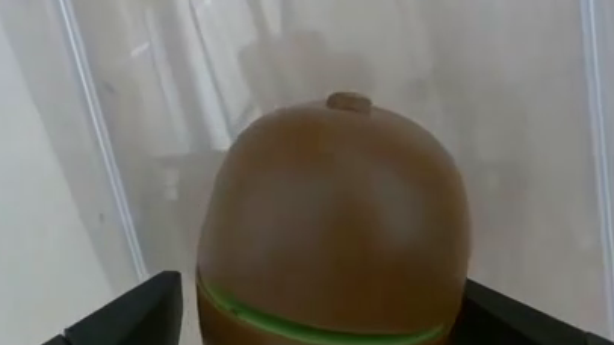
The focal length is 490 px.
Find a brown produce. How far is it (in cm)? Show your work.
Location: (333, 247)
Edges: (201, 233), (459, 303)
Size in the image = √((459 - 201)² + (303 - 233)²) = 267 px
True size ≈ 5.0 cm
Depth = focal length · true size / size in the image = 490 · 5.0 / 267 = 9.2 cm
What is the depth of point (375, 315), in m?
0.08
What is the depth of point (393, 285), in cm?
8.4
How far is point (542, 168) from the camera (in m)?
0.12
